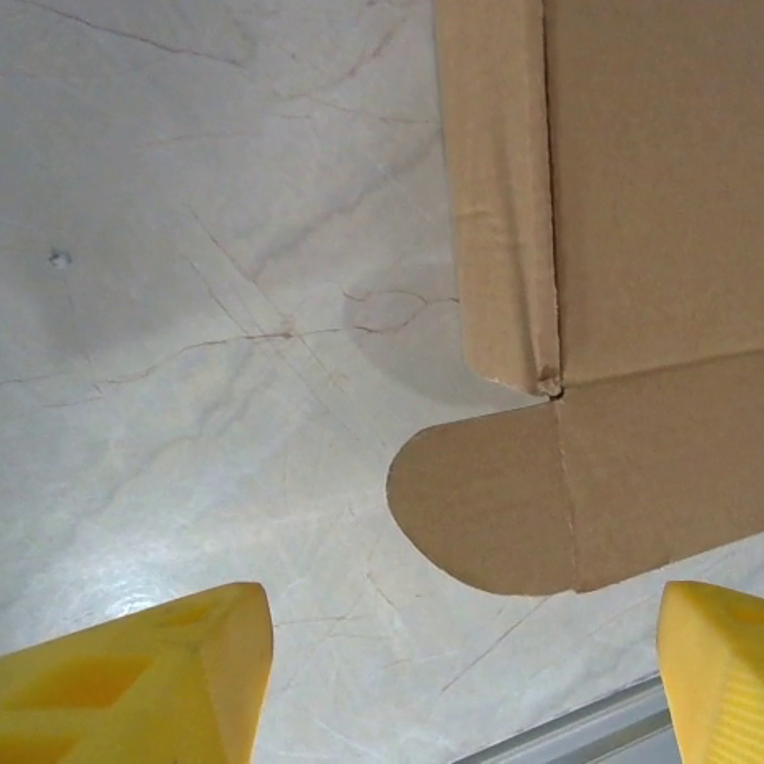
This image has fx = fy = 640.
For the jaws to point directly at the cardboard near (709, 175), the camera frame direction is up.
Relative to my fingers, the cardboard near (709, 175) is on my right.
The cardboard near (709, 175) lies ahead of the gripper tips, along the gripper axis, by 9.2 cm.
